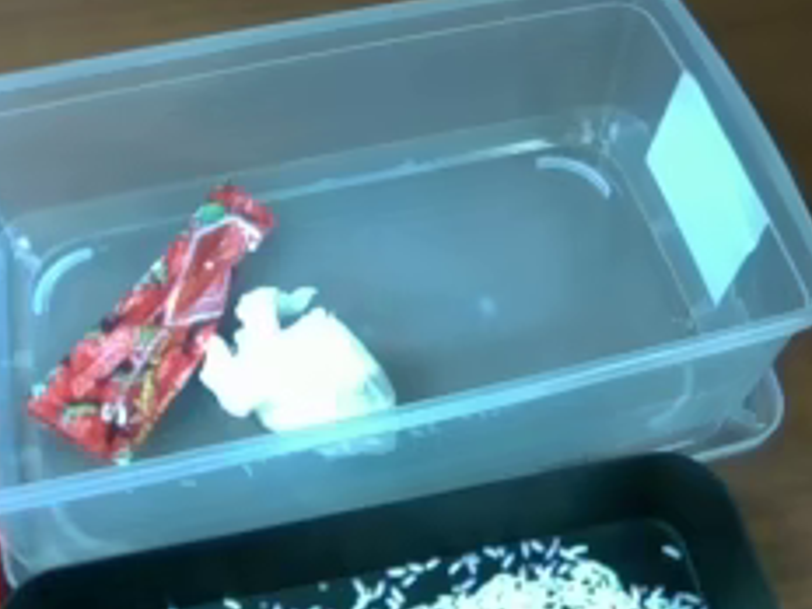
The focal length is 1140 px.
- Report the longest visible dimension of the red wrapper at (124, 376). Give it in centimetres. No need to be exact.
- 13 centimetres
